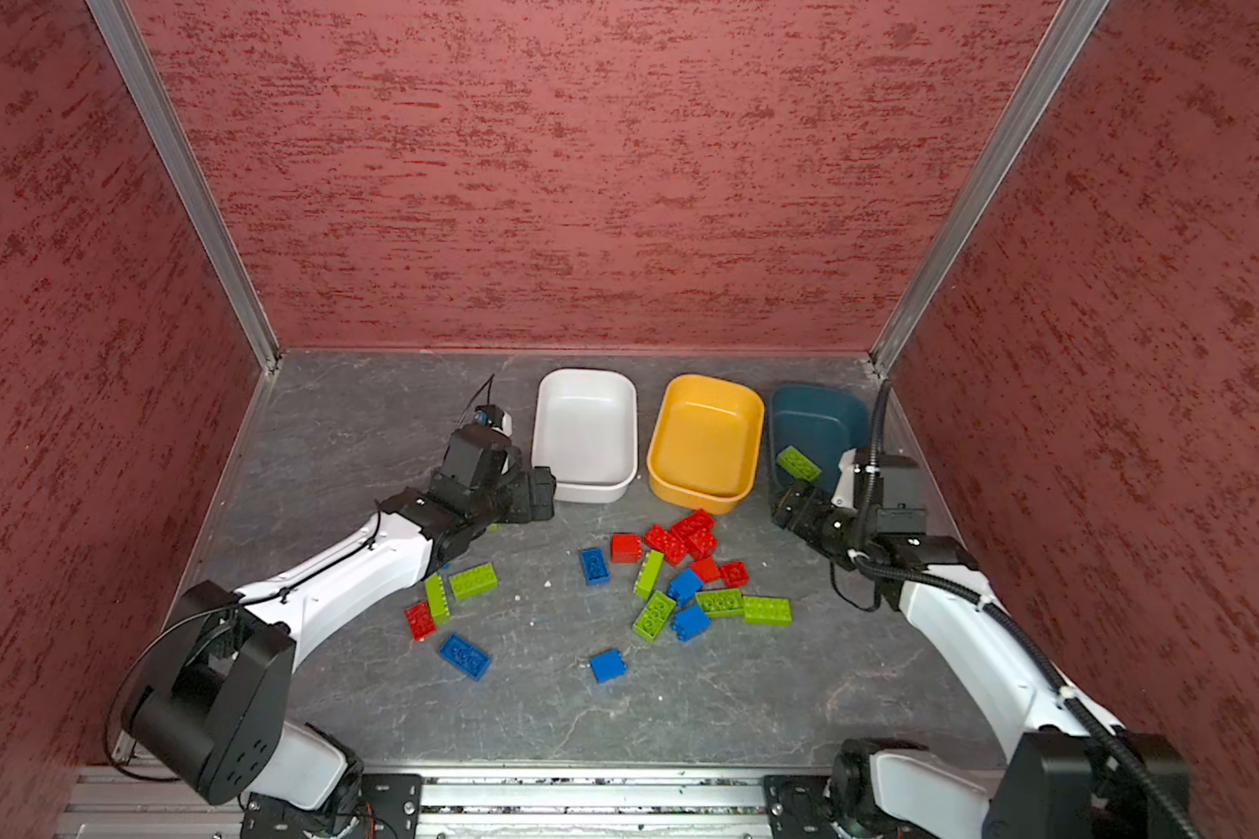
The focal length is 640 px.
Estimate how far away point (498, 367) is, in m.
1.222
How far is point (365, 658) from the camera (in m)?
0.868
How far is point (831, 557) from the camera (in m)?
0.793
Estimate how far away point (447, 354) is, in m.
1.246
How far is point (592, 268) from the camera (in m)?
1.115
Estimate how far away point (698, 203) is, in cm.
101.7
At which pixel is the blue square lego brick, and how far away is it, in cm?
(608, 665), 87.0 cm
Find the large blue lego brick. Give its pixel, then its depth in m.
(466, 658), 0.859 m
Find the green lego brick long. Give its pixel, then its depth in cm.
(466, 585), 92.3 cm
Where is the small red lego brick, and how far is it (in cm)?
(418, 618), 89.1 cm
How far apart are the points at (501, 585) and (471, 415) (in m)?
0.329
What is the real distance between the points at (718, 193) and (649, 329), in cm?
30.2
